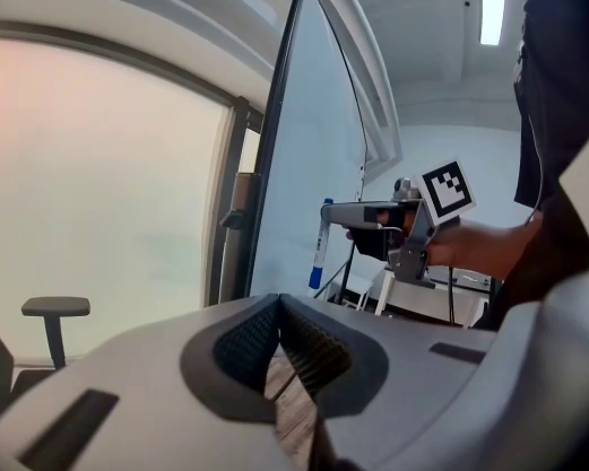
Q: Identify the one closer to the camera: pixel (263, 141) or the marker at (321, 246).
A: Pixel (263, 141)
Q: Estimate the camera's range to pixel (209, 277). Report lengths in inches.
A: 40.9 inches
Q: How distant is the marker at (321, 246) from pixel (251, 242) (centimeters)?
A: 10.7 centimeters
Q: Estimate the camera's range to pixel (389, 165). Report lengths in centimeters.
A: 210.3 centimeters
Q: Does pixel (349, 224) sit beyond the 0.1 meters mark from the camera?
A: Yep
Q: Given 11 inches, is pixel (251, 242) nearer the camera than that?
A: Yep
